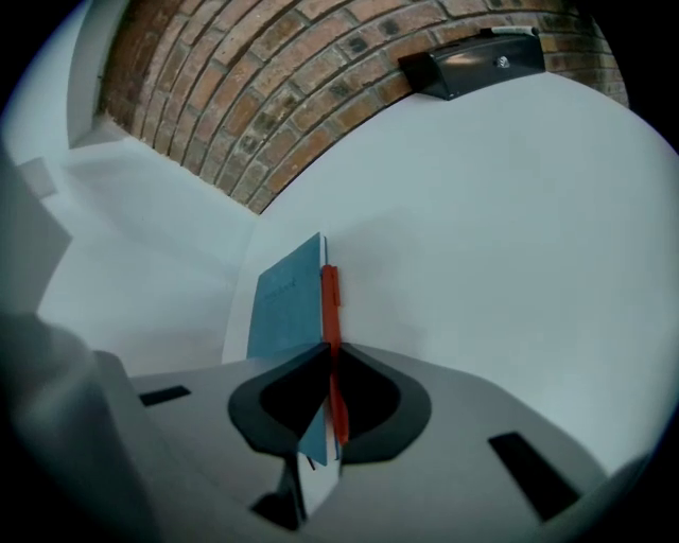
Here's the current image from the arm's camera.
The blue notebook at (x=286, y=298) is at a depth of 0.164 meters.
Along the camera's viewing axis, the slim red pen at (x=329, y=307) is 0.129 meters out.
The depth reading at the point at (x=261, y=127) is 0.278 meters.
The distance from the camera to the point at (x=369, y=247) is 0.137 meters.
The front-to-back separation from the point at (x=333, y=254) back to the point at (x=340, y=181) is 0.058 meters.
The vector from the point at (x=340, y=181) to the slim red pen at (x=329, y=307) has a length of 0.185 meters.
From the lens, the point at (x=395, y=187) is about 0.145 meters away.
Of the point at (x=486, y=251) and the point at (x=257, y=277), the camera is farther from the point at (x=257, y=277).
